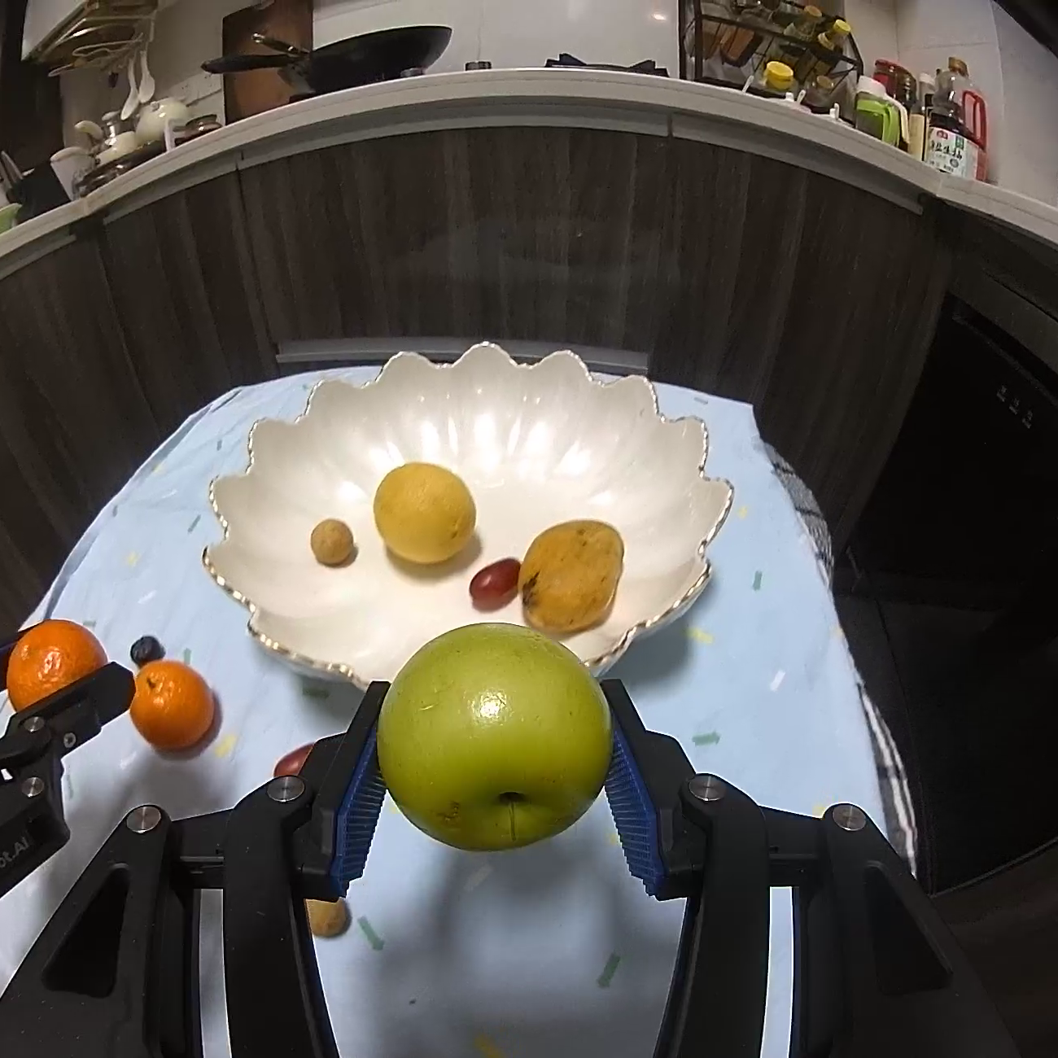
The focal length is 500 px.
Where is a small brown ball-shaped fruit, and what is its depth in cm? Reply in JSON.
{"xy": [334, 542], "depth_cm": 27.6}
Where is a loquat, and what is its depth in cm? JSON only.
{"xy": [570, 576], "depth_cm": 22.7}
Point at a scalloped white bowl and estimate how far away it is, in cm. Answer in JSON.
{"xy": [292, 504], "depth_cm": 29.6}
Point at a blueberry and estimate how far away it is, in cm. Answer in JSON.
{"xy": [145, 649], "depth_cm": 23.6}
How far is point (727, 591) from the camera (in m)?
0.264
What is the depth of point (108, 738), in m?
0.204
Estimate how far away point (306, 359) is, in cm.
71.2
